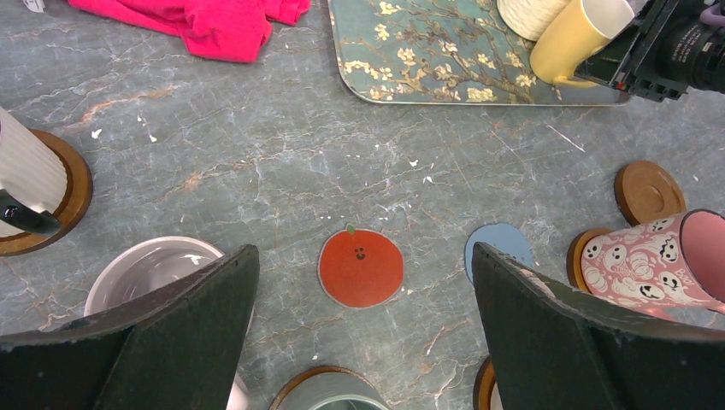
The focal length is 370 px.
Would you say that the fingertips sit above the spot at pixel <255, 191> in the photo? No.
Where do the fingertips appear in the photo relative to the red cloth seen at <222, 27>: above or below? In the photo, the fingertips are below the red cloth seen at <222, 27>.
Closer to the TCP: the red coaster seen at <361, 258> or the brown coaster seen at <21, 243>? Closest is the red coaster.
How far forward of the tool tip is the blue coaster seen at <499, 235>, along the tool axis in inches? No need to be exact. It's 6 inches.
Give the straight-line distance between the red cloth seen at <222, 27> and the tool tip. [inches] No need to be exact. It measures 13 inches.
